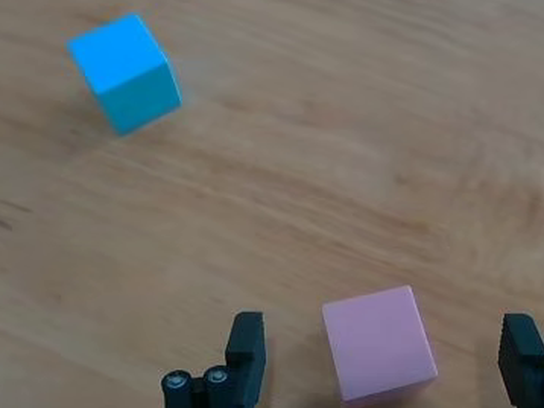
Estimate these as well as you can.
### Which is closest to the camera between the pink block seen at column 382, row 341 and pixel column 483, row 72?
the pink block seen at column 382, row 341

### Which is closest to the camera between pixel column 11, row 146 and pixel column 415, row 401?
pixel column 415, row 401

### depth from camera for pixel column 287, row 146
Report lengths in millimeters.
252 millimeters

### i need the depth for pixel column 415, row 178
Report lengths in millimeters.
241 millimeters

